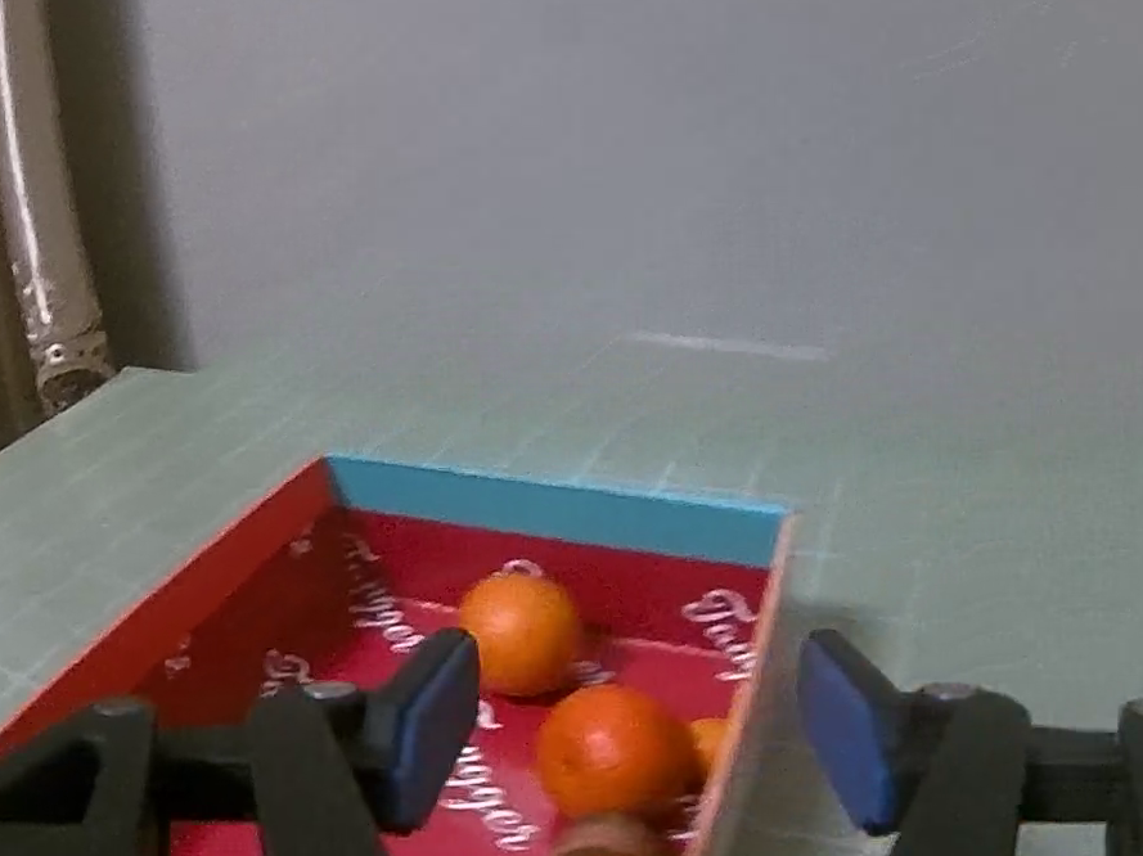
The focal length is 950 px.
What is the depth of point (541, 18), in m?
0.446
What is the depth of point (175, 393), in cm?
52.3
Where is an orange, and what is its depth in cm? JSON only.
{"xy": [611, 748], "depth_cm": 22.1}
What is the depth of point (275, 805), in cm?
7.0
